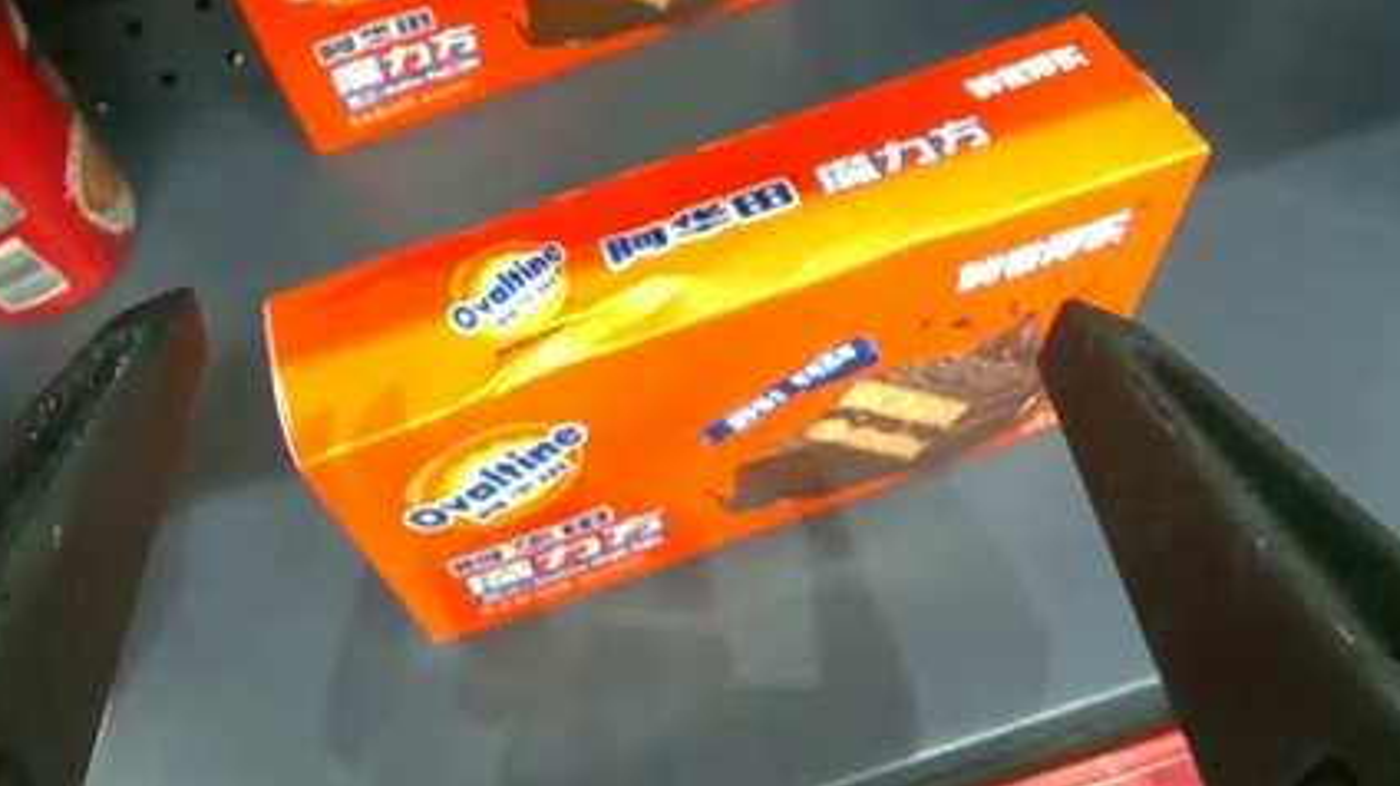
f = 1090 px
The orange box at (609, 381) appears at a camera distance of 201 mm.
